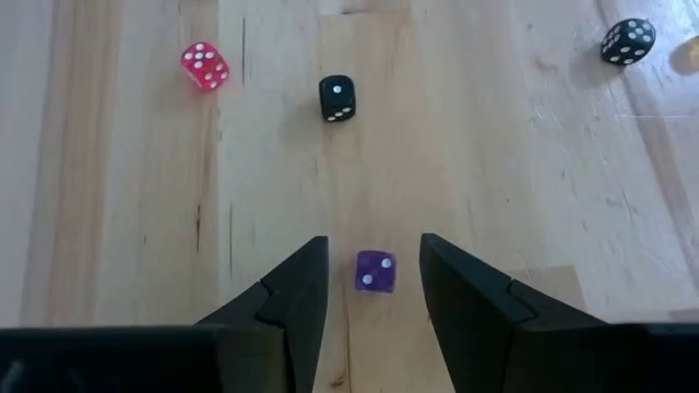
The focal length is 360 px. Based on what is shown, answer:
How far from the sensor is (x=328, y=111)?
141mm

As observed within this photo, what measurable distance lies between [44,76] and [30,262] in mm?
81

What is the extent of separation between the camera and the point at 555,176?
14.3 centimetres

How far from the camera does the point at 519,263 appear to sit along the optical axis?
133mm

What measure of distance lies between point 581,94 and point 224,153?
0.507 feet

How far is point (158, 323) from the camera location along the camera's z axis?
12.6cm

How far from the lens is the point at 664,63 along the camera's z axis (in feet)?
0.52

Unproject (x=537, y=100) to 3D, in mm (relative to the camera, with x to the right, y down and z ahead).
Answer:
(83, -41, 153)

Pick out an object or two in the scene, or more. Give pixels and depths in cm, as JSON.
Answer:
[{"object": "tiny purple die", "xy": [375, 272], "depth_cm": 12.0}]

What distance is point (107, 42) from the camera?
15.9cm

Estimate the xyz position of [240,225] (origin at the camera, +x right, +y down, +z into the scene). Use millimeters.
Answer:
(-40, 11, 136)

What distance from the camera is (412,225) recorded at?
137mm

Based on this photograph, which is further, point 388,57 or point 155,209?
point 388,57

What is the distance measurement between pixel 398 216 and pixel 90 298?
0.383ft

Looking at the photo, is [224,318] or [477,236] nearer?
[224,318]

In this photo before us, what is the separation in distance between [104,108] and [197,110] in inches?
1.56

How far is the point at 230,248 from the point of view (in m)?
0.13
